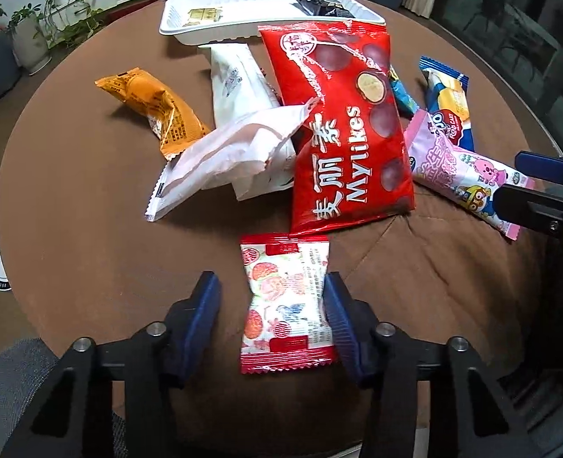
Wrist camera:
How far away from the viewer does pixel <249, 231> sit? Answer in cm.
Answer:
approx. 14.1 cm
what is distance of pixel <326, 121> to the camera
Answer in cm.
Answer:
approx. 10.9 cm
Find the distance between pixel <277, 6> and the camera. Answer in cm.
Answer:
approx. 29.4 cm
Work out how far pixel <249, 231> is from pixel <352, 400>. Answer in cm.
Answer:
approx. 10.4 cm
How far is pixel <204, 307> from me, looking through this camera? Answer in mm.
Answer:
approx. 94 mm
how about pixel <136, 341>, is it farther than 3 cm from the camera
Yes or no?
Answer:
yes
